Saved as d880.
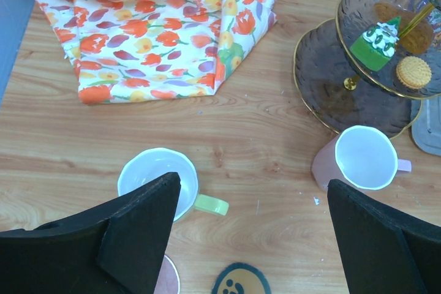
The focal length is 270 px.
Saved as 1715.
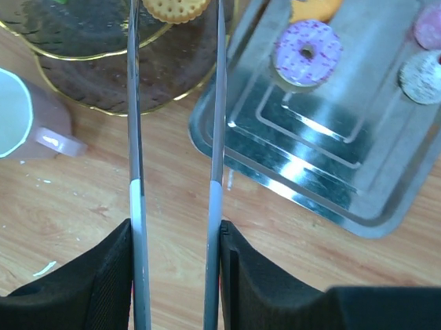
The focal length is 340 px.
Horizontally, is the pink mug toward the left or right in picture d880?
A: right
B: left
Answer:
A: right
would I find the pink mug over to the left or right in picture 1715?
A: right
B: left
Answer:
B: left
